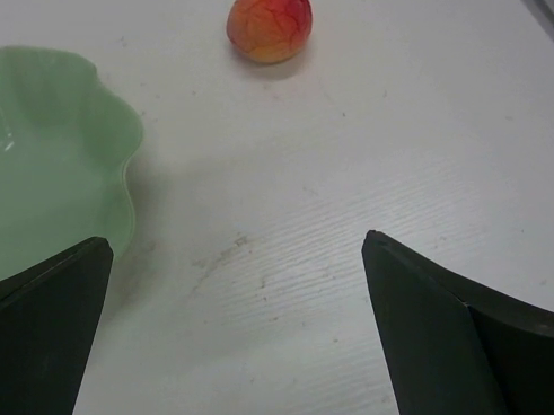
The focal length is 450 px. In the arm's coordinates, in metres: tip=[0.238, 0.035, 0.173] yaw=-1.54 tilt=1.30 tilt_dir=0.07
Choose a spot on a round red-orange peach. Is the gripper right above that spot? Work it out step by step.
Round red-orange peach: at (269, 17)
Where the gripper would land: (279, 316)
Offset right in the picture ≈ 0.006 m (as if seen from straight overhead; perspective puts the point's pixel left of the landing spot)
Offset up in the picture ≈ 0.204 m
Picture right, in the arm's axes = (cos(yaw), sin(yaw)) = (cos(-1.54), sin(-1.54)) = (0.031, -1.000)
Picture up, in the arm's axes = (-sin(yaw), cos(yaw)) = (1.000, 0.031)
Move = offset right × picture right + offset up × picture up = 0.006 × (0.031, -1.000) + 0.204 × (1.000, 0.031) = (0.204, 0.000) m
Goal = tip + move = (0.238, 0.035) + (0.204, 0.000) = (0.442, 0.035) m
Distance to move = √(0.204² + 0.000²) = 0.204 m
Lined up (within 0.02 m)? 0.204 ≥ 0.02, so no
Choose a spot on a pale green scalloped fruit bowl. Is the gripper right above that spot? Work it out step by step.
Pale green scalloped fruit bowl: at (11, 144)
Where the gripper would land: (279, 316)
Offset right in the picture ≈ -0.208 m
Offset up in the picture ≈ 0.137 m
Picture right, in the arm's axes = (cos(yaw), sin(yaw)) = (cos(-1.54), sin(-1.54)) = (0.031, -1.000)
Picture up, in the arm's axes = (-sin(yaw), cos(yaw)) = (1.000, 0.031)
Move = offset right × picture right + offset up × picture up = -0.208 × (0.031, -1.000) + 0.137 × (1.000, 0.031) = (0.131, 0.212) m
Goal = tip + move = (0.238, 0.035) + (0.131, 0.212) = (0.369, 0.247) m
Distance to move = √(0.131² + 0.212²) = 0.249 m
Lined up (within 0.02 m)? 0.249 ≥ 0.02, so no
